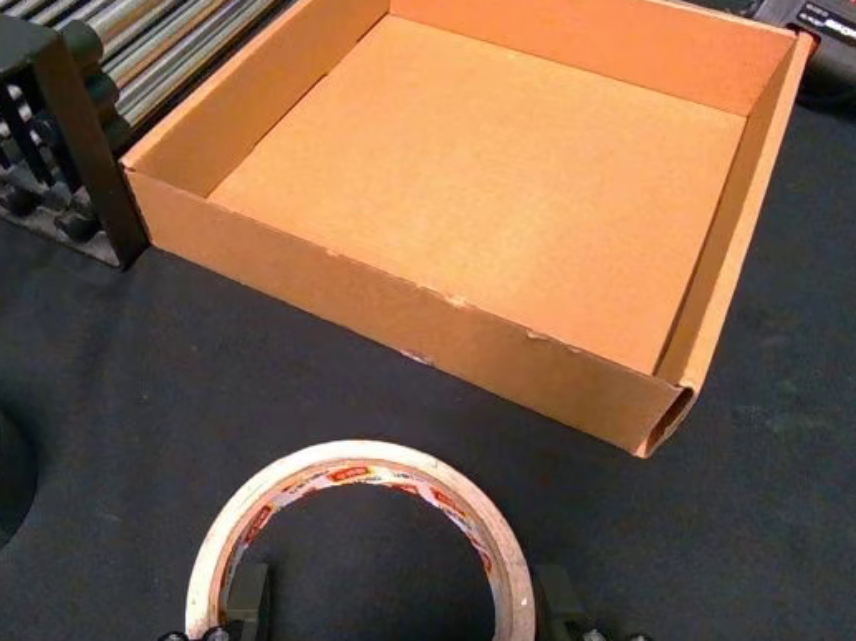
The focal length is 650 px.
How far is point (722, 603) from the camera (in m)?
0.181
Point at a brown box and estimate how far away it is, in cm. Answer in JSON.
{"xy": [504, 179], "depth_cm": 27.5}
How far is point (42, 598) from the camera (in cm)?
18.3
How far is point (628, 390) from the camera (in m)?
0.183
